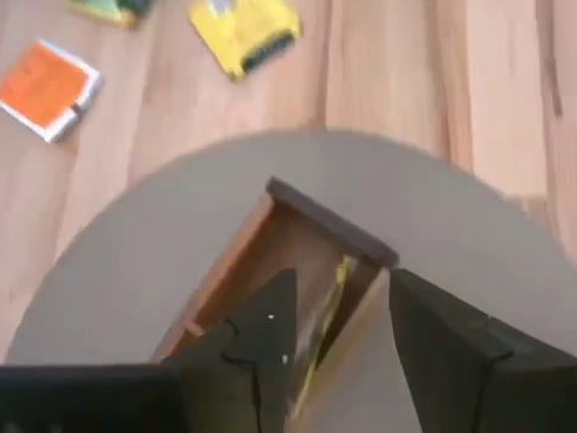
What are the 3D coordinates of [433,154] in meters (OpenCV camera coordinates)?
(0.091, -0.039, 0.239)

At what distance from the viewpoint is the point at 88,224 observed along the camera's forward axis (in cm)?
27.7

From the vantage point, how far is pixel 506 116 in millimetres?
235

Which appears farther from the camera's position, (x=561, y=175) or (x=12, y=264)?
(x=12, y=264)

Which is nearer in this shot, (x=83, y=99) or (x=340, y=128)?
(x=340, y=128)

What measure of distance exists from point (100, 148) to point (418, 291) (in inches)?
10.72

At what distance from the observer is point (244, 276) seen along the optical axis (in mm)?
207

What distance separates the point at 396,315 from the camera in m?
0.099

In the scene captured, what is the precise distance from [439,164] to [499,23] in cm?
10.9

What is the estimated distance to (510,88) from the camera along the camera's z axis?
0.239m

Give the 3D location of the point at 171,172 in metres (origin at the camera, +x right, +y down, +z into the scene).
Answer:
(-0.080, -0.030, 0.274)

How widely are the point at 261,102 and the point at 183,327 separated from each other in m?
0.160

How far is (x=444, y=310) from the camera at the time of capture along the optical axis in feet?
0.251

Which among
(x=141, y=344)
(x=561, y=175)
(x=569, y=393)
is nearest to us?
(x=569, y=393)

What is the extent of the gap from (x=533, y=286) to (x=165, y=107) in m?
0.267

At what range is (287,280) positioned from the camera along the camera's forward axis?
9.5cm

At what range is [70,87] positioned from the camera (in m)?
0.307

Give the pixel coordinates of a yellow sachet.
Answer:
[328,315]
